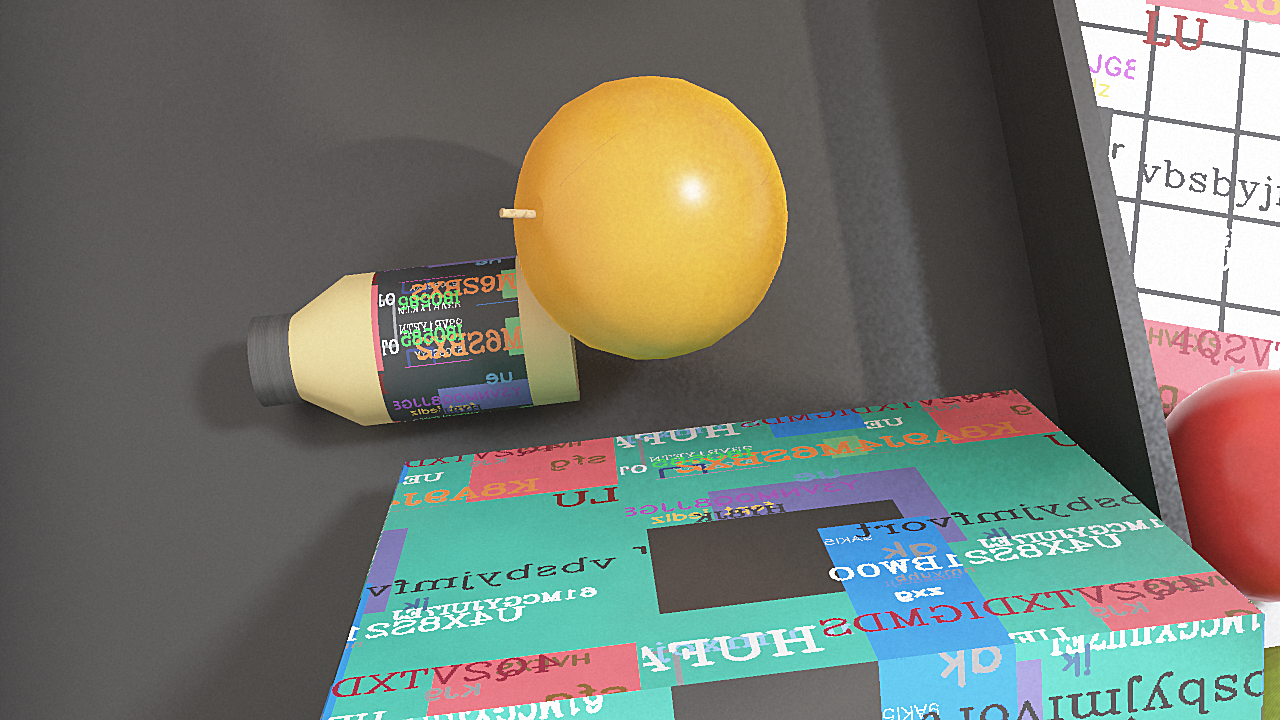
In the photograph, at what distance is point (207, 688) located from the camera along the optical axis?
0.452 m

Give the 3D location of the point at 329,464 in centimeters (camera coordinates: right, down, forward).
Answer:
(-10.7, 3.6, 46.9)

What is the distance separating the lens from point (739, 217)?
0.373 m

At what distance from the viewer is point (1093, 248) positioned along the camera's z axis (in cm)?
42.0

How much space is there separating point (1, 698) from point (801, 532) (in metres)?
0.280

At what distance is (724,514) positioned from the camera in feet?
1.206

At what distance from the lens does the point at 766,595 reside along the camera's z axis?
0.318 metres

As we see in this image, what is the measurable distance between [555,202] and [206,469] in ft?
0.574

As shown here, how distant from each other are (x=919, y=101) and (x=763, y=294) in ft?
0.470

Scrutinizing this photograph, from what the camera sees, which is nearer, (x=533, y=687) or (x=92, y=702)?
(x=533, y=687)

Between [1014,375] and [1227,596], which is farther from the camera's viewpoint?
[1014,375]

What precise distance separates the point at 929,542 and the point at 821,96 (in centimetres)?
21.6

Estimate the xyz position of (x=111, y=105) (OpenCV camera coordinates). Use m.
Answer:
(-0.193, -0.093, 0.500)

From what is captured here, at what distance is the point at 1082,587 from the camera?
305 millimetres

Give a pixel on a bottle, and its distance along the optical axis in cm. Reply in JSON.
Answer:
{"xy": [416, 346], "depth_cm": 42.8}

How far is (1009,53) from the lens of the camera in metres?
0.478

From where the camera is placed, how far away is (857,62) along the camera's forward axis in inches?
19.79

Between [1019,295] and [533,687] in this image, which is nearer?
[533,687]
